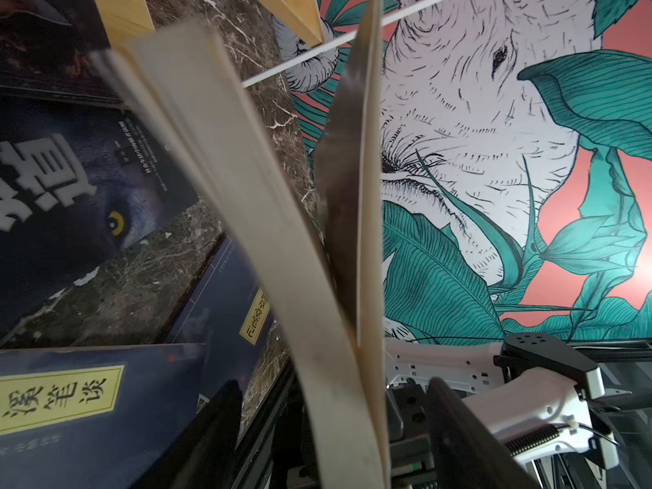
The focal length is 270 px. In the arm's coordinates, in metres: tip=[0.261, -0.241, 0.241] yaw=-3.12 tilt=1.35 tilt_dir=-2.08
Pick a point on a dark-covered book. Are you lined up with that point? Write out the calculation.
Dark-covered book: at (66, 182)
Going straight down, the gripper lands at: (18, 404)
Error right in the image ~ -0.032 m, ignoring height (the point only appears right of the landing spot because of the viewpoint)
Error up in the image ~ 0.139 m
Image right, in the arm's axes = (cos(yaw), sin(yaw)) = (cos(-3.12), sin(-3.12)) = (-1.000, -0.022)
Image up, in the arm's axes = (-sin(yaw), cos(yaw)) = (0.022, -1.000)
Move = error right * image right + error up * image up = -0.032 * (-1.000, -0.022) + 0.139 * (0.022, -1.000) = (0.035, -0.138) m
New position = tip + move = (0.261, -0.241) + (0.035, -0.138) = (0.296, -0.379) m
Length of the move = sqrt(0.035**2 + (-0.138)**2) = 0.142 m
Lined up (within 0.02 m)? 0.142 >= 0.02, so no
